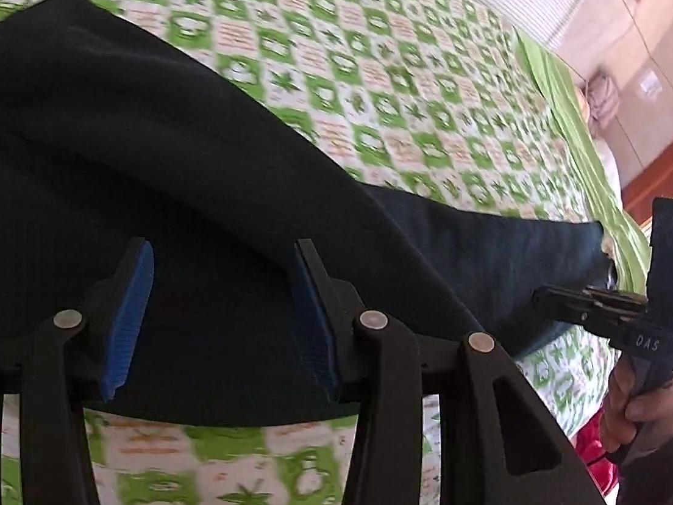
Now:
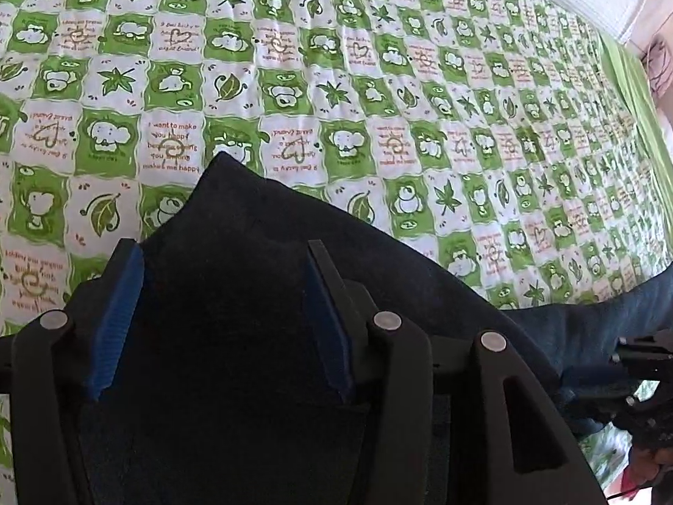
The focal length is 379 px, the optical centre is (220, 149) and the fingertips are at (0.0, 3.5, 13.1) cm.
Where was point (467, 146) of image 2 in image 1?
[319, 58]
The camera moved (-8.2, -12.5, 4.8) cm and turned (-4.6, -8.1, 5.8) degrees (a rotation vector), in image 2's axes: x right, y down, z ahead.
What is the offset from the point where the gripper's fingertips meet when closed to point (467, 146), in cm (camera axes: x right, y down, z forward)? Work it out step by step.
Match in image 1: (319, 58)
Lens distortion: significant, but it mostly cancels in the depth
Corrected for the turn = (319, 58) rotated by (4.6, 8.1, -5.8) degrees = (370, 7)
Parallax in y = 7 - 146 = -139 px
Pixels from centre = 7 - 149 = -142 px
Depth = (focal length · move down - pixels from centre · move ahead) / parallax = (379 · (-12.5) - (-142) · 4.8) / (-139) = (-4737.5 - (-681.6)) / (-139) = -4055.9 / (-139) = 29.2 cm
Right of the camera ≈ 22.5 cm
Down from the camera ≈ -0.2 cm
Offset = (right, down, depth) - fingertips = (22.5, -0.2, 29.2) - (0.0, 3.5, 13.1) = (22.5, -3.7, 16.1) cm
Would closing now pinch that exact spot? no
